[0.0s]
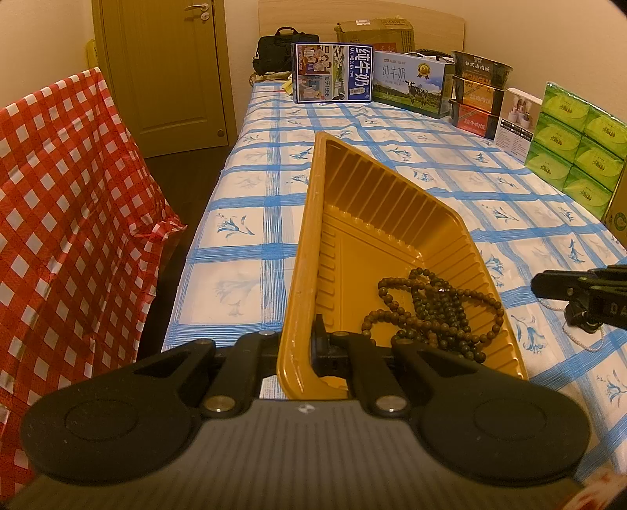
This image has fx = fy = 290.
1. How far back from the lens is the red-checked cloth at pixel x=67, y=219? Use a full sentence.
The red-checked cloth at pixel x=67, y=219 appears at a camera distance of 40.4 centimeters.
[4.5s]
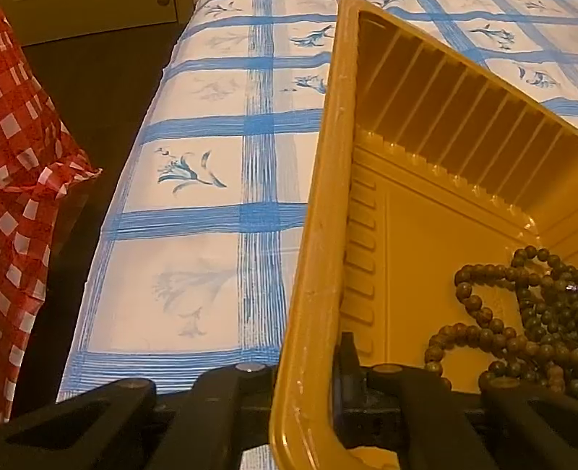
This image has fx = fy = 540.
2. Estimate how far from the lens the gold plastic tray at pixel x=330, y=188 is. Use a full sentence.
Relative to the camera, the gold plastic tray at pixel x=330, y=188 sits at a depth of 15.5 centimeters.
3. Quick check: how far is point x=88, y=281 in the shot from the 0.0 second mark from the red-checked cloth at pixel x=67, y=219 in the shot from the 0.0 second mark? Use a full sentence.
Point x=88, y=281 in the shot from the 0.0 second mark and the red-checked cloth at pixel x=67, y=219 in the shot from the 0.0 second mark are 12.7 centimeters apart.
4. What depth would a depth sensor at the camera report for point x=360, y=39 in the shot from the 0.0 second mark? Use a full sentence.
The range from the camera to point x=360, y=39 in the shot from the 0.0 second mark is 127.6 centimeters.
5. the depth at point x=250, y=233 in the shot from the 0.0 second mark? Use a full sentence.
Point x=250, y=233 in the shot from the 0.0 second mark appears at a camera distance of 37.8 centimeters.
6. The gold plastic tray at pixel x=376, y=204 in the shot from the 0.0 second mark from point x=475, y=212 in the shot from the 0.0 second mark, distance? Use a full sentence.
Taking depth into account, the gold plastic tray at pixel x=376, y=204 in the shot from the 0.0 second mark and point x=475, y=212 in the shot from the 0.0 second mark are 22.3 centimeters apart.
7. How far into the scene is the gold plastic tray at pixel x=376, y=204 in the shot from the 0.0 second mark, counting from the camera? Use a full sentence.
From the look of it, the gold plastic tray at pixel x=376, y=204 in the shot from the 0.0 second mark is 32.4 centimeters from the camera.
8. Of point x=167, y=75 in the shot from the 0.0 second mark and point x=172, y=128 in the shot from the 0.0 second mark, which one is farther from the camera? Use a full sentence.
When point x=172, y=128 in the shot from the 0.0 second mark and point x=167, y=75 in the shot from the 0.0 second mark are compared by camera distance, the farther is point x=172, y=128 in the shot from the 0.0 second mark.
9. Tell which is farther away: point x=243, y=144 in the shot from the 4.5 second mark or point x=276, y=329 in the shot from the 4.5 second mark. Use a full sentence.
Comparing point x=276, y=329 in the shot from the 4.5 second mark and point x=243, y=144 in the shot from the 4.5 second mark, the more distant object is point x=243, y=144 in the shot from the 4.5 second mark.
